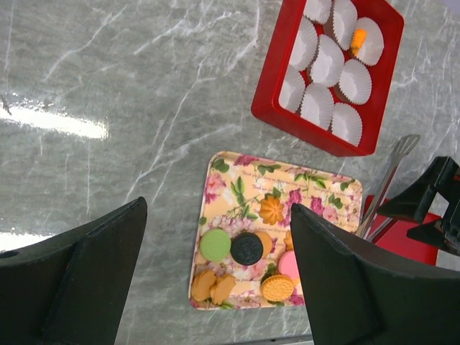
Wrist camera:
Q: If the hand keeps moving straight where it points, how far until the fingertips are level with the round green disc seen at <216, 242>?
A: About 89 mm along the axis.
Q: Are my finger tips less than 200 mm off from the floral rectangular tray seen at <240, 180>? (yes/no)
A: No
Q: Fingertips: closer than 100 mm to the orange cookie seen at <277, 287>? (yes/no)
A: No
Q: quick check: the red box seen at <266, 108> left or right of the tool tip
A: My answer: right.
Q: Does the round green disc seen at <216, 242> lie on the left-hand or right-hand side of the gripper?
A: Left, judging by the image.
Q: I need to center on the black disc seen at <246, 249>. Shift left or right?
A: Easy: right.
Q: How far ahead of the fingertips is the black disc seen at <246, 249>, measured along the gripper's pointing direction?
A: Roughly 85 mm.
